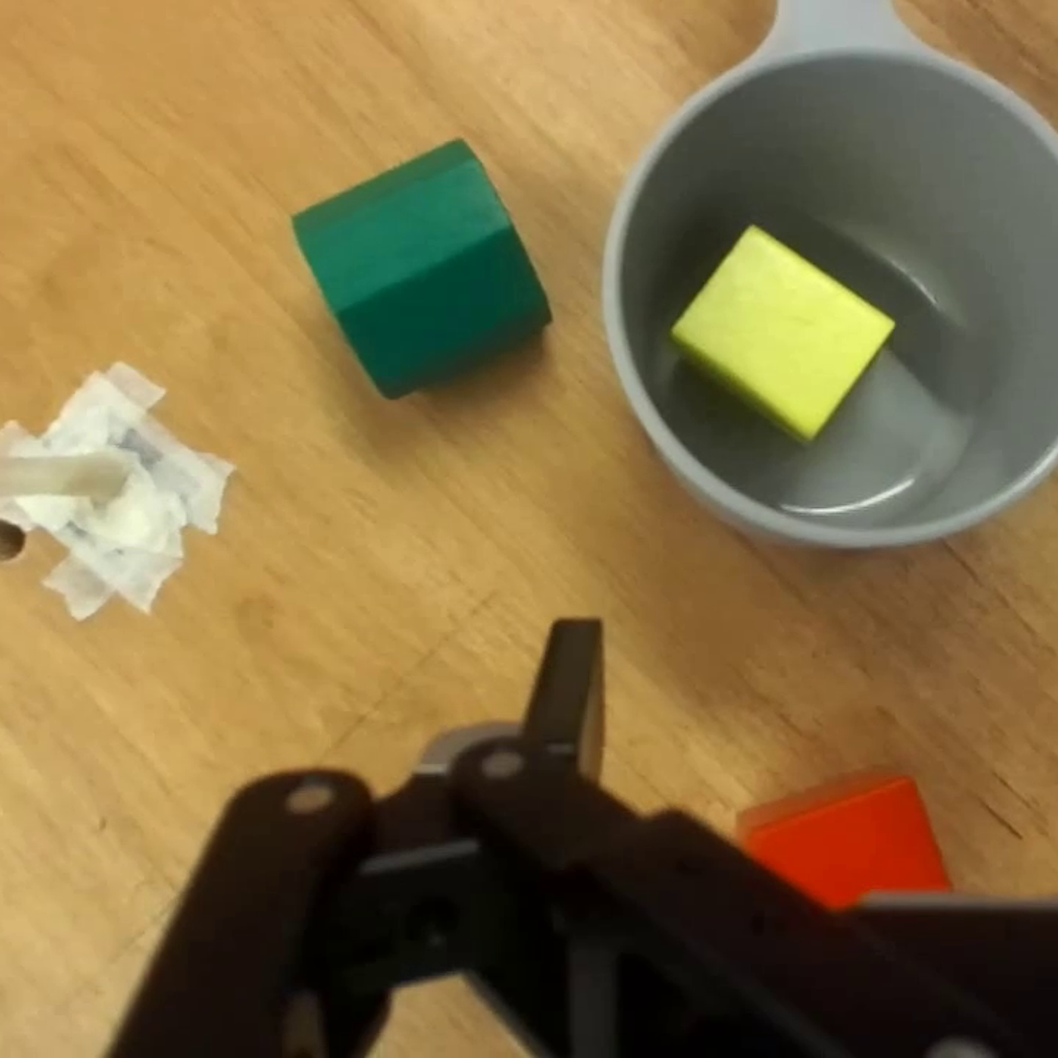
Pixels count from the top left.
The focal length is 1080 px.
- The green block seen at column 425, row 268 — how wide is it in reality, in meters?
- About 0.036 m
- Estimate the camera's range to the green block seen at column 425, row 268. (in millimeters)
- About 196 mm
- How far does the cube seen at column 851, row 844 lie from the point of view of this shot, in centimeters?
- About 19.1 cm
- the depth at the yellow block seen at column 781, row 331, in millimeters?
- About 202 mm
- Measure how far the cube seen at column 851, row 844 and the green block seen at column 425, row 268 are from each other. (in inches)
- About 5.1 in
